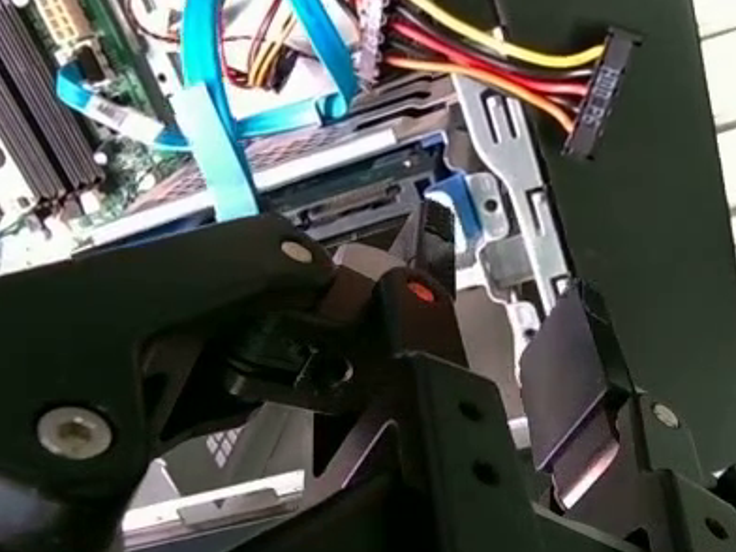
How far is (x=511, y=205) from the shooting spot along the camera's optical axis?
0.18m

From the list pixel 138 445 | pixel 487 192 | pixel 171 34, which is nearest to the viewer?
pixel 138 445

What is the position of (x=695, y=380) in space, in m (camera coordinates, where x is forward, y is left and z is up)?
(0.173, -0.080, -0.025)

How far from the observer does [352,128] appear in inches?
8.60

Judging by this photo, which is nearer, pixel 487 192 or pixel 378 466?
pixel 378 466

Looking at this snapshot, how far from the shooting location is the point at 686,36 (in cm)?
14.3

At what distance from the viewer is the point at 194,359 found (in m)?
0.09

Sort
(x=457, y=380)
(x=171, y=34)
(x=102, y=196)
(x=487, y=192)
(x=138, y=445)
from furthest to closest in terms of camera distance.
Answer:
(x=102, y=196), (x=171, y=34), (x=487, y=192), (x=457, y=380), (x=138, y=445)

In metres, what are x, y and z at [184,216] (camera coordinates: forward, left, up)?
(0.205, 0.048, 0.015)

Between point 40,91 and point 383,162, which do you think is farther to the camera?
point 40,91

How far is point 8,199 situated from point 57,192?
3.1cm

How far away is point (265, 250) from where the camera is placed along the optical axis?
0.11 metres

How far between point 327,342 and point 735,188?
0.28 meters

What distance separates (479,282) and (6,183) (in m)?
0.26

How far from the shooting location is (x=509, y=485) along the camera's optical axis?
3.16 inches

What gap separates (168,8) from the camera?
31.9 cm

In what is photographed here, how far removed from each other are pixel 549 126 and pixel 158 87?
0.754ft

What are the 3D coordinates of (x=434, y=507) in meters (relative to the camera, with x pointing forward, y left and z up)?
(0.074, -0.007, -0.024)

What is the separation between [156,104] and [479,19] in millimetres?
218

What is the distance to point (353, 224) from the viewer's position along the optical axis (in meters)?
0.19

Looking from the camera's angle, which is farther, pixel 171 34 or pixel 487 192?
pixel 171 34

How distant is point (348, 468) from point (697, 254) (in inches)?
4.07

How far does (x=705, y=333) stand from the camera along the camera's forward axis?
0.17 metres
